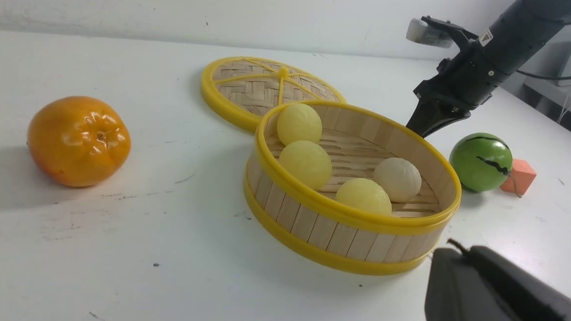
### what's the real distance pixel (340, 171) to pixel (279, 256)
That's roughly 5.4 in.

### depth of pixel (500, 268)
That's 4.0 in.

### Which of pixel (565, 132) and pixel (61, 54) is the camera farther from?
I'd go with pixel (565, 132).

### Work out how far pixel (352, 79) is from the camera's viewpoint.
The camera is 33.0 in from pixel (352, 79).

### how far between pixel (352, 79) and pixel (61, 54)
About 19.1 in.

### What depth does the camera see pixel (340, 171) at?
Its depth is about 19.4 in.

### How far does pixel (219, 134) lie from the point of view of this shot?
Roughly 21.6 in from the viewpoint.

